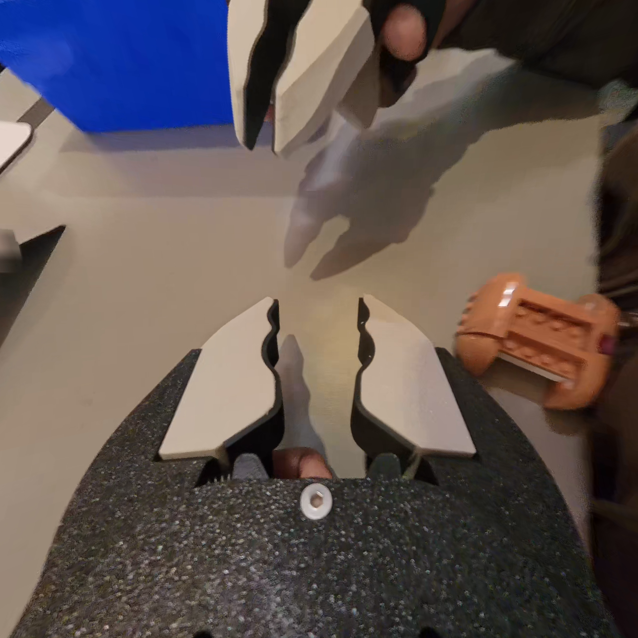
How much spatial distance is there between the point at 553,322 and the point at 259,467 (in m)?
0.149

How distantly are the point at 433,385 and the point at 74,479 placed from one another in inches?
8.15

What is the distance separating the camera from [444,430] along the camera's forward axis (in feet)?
0.217

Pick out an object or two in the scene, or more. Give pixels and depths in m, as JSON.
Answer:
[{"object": "orange lego build", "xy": [538, 340], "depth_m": 0.125}]

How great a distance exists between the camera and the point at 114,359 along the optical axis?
0.184 metres

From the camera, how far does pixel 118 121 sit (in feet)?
0.915

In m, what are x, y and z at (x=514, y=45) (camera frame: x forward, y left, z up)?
(0.176, -0.128, 0.180)

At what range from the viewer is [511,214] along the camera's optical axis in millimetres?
178

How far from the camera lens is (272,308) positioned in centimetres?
11.8

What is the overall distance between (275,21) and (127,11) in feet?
0.536

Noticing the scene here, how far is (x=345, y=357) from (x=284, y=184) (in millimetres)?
156

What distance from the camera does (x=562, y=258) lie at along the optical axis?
0.530 ft

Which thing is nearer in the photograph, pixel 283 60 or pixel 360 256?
pixel 283 60

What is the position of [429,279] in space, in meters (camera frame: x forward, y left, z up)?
(0.170, -0.070, 0.025)

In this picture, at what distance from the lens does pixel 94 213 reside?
24.8cm

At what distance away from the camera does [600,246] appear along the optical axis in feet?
0.532

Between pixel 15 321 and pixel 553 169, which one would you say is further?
pixel 15 321

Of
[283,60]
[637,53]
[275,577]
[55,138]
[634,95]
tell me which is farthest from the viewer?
[55,138]
